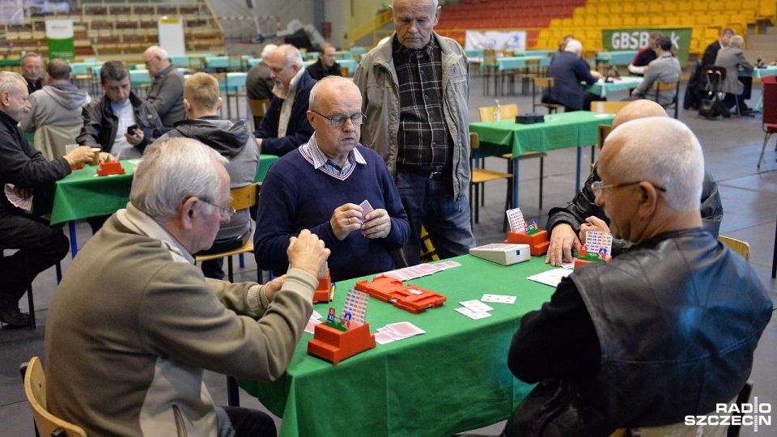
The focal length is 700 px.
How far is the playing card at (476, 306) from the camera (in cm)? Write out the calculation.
Endpoints: (461, 301), (492, 310)
Actual span ≈ 9.3 cm
Span in pixels = sqrt((492 - 461)^2 + (310 - 301)^2) = 32 px
Depth = focal length * actual span / span in pixels = 700 * 9.3 / 32 = 203.4 cm
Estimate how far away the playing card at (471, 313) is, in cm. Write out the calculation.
Endpoints: (455, 309), (490, 316)
Actual span ≈ 10.0 cm
Span in pixels = sqrt((490 - 455)^2 + (316 - 309)^2) = 36 px
Depth = focal length * actual span / span in pixels = 700 * 10.0 / 36 = 194.4 cm
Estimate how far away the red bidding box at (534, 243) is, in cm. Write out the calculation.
Endpoints: (505, 242), (548, 239)
Actual span ≈ 15.2 cm
Span in pixels = sqrt((548 - 505)^2 + (242 - 239)^2) = 43 px
Depth = focal length * actual span / span in pixels = 700 * 15.2 / 43 = 247.4 cm
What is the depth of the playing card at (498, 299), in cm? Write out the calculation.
Endpoints: (481, 297), (515, 300)
Actual span ≈ 10.1 cm
Span in pixels = sqrt((515 - 481)^2 + (300 - 297)^2) = 34 px
Depth = focal length * actual span / span in pixels = 700 * 10.1 / 34 = 207.9 cm
